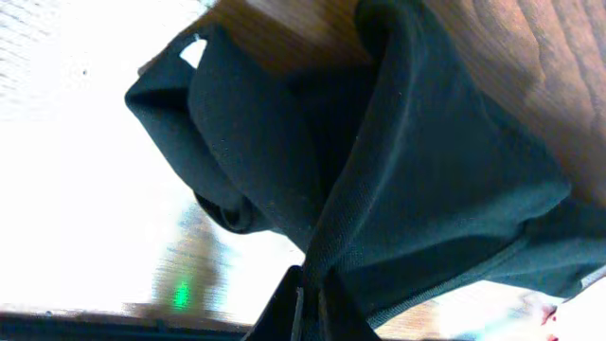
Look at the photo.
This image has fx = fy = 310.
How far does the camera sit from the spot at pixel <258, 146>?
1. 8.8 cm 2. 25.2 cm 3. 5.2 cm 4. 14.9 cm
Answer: 4
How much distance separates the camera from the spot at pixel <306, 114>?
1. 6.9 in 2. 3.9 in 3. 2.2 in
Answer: 1
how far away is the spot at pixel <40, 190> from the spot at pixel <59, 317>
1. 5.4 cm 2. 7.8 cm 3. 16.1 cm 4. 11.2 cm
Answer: 3
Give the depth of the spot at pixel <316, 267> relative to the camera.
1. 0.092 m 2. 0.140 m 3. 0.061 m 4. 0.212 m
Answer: 1
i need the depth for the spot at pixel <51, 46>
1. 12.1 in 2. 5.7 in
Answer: 2
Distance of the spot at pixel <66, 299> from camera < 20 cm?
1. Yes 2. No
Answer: 2
